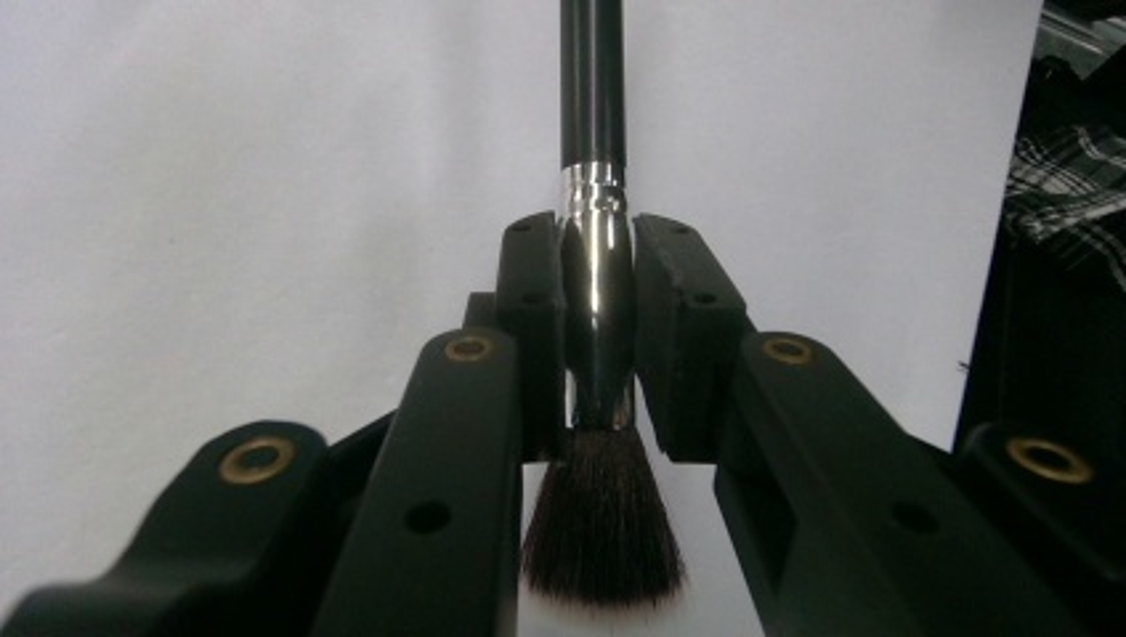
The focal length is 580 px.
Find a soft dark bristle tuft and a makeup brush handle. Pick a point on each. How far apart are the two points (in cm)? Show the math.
Soft dark bristle tuft: pixel (604, 564), depth: about 9.0 cm
Makeup brush handle: pixel (593, 96), depth: about 10.1 cm
Difference in the image plane: about 7.7 cm
Depth difference = 10.1 - 9.0 = 1.1 cm
Distance = sqrt(difference in the image plane^2 + depth difference^2) = sqrt(7.7^2 + 1.1^2) = 7.8 cm
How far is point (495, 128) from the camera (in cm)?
17.1
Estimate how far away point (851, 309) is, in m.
0.17
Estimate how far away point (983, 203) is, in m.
0.19
